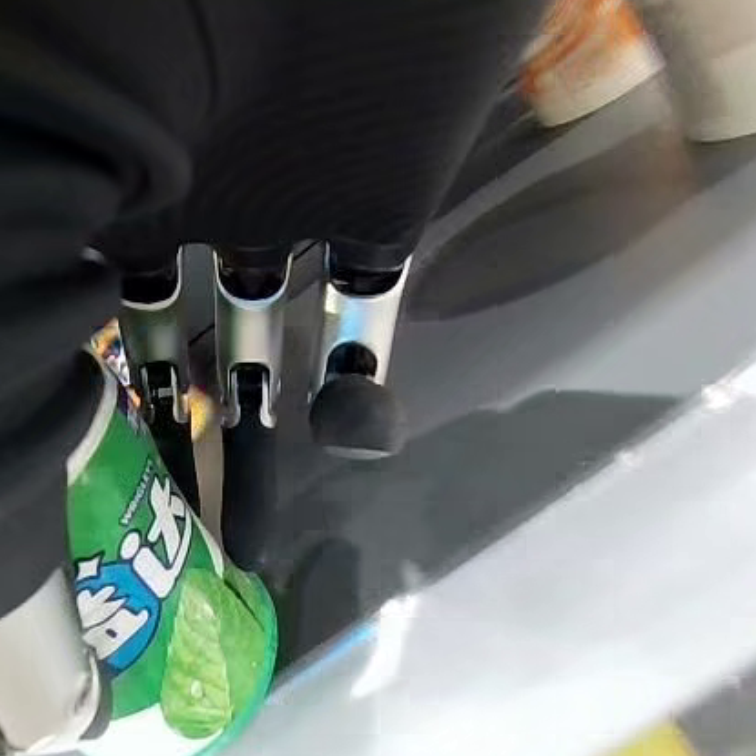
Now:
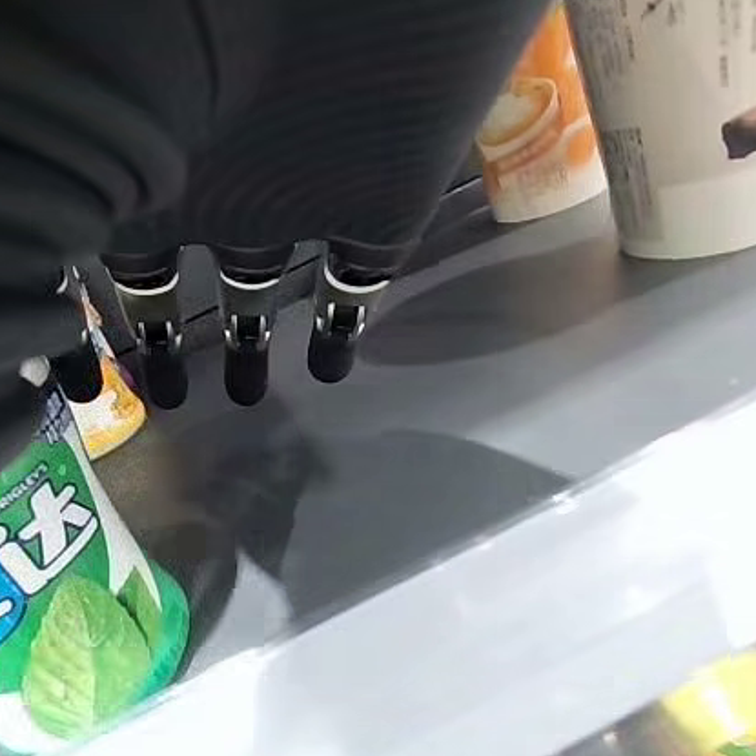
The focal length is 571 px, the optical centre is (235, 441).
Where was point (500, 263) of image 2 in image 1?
[551, 175]
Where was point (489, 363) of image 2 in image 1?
[552, 295]
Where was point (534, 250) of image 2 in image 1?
[590, 152]
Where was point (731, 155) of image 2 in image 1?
out of view
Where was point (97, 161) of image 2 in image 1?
on the gripper
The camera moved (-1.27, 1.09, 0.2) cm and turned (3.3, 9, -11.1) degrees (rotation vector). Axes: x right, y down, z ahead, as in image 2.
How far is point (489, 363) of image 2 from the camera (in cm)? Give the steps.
In image 1: (552, 295)
Lens distortion: small
Without the rotation = (552, 295) rotated by (-3.3, -9, 11.1) degrees = (458, 389)
Parallax in x = 458 - 489 = -31 px
Pixels from centre = 458 - 235 = 223 px
Depth = (focal length · move right - pixels from centre · move ahead) / parallax = (571 · (-1.27) - 223 · 0.2) / (-31) = (-725.17 - 44.6) / (-31) = -769.77 / (-31) = 24.8 cm
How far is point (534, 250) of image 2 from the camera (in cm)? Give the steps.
In image 1: (590, 152)
Lens distortion: small
Without the rotation = (590, 152) rotated by (-3.3, -9, 11.1) degrees = (509, 271)
Parallax in x = 509 - 534 = -25 px
Pixels from centre = 509 - 235 = 274 px
Depth = (focal length · move right - pixels from centre · move ahead) / parallax = (571 · (-1.27) - 274 · 0.2) / (-25) = (-725.17 - 54.8) / (-25) = -779.97 / (-25) = 31.2 cm
